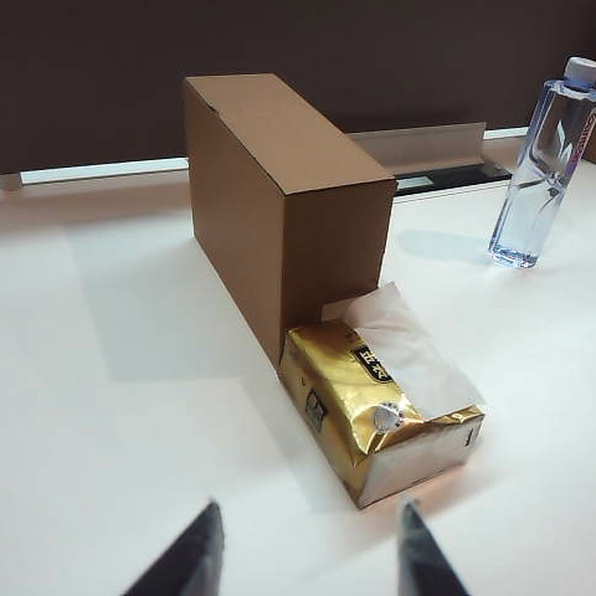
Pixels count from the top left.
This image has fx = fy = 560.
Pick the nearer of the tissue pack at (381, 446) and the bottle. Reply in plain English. the tissue pack
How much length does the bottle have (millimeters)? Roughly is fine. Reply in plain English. That's around 234 millimeters.
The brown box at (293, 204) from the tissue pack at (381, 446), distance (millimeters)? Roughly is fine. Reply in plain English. About 172 millimeters.
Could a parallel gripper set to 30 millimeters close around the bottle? No.
